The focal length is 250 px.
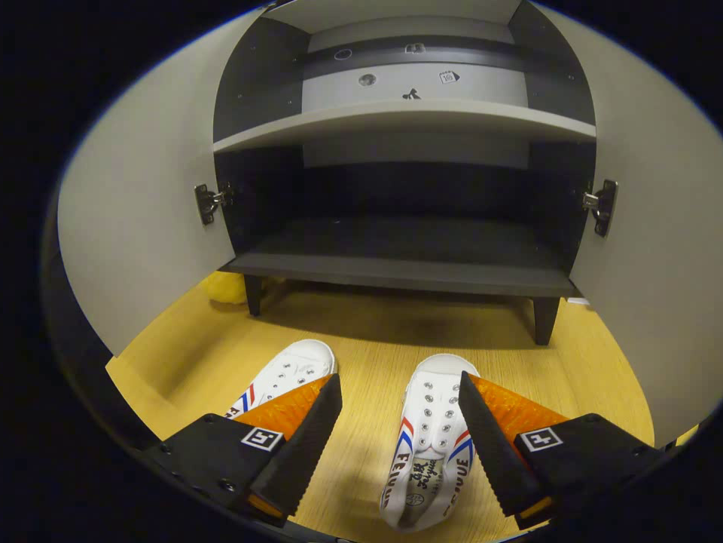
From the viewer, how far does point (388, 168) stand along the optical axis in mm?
466

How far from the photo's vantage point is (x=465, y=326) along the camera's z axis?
0.311m

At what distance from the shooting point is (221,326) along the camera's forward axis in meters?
0.366

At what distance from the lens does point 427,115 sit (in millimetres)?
184

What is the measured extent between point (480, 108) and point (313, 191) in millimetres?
452

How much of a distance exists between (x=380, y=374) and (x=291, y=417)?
18.7cm

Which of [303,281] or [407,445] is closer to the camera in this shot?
[407,445]

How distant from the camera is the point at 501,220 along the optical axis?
381 mm

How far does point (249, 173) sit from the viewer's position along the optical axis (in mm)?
328

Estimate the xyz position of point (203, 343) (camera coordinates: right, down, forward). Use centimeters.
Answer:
(-27.6, 13.2, 32.7)

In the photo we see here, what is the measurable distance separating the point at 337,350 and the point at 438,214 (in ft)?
1.094

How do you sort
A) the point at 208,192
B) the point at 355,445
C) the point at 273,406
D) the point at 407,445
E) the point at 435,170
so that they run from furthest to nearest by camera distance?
the point at 435,170, the point at 208,192, the point at 355,445, the point at 407,445, the point at 273,406

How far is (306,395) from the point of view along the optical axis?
11.5cm

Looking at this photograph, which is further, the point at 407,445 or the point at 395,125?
the point at 395,125

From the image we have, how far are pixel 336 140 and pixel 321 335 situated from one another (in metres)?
0.437

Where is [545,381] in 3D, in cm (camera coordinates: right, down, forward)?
(21.2, 15.1, 19.3)

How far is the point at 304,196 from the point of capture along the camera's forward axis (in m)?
0.527

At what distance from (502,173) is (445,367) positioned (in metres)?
0.423

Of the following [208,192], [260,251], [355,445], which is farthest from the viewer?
[260,251]

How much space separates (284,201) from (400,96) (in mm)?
334

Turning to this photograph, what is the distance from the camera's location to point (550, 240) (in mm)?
259

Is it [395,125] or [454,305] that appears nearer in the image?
[395,125]

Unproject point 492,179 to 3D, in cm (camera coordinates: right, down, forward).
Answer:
(25.2, -21.4, 39.5)
